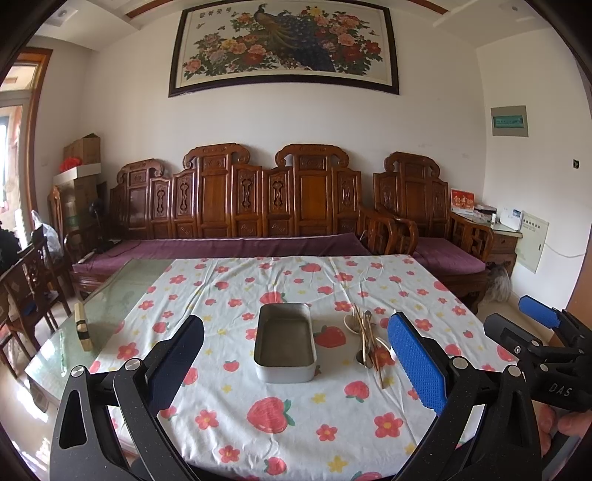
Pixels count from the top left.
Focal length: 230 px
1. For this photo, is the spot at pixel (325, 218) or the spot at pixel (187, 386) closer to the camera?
Pretty sure it's the spot at pixel (187, 386).
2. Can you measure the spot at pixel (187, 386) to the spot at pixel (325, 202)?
About 1.40 metres, straight-line.
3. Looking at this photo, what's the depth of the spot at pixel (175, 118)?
The camera is 1.36 metres from the spot at pixel (175, 118).
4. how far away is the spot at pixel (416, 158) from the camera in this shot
Looks like 1.49 metres.
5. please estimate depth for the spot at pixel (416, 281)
0.76 metres, roughly.
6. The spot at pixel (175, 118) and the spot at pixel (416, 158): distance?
1.91 metres
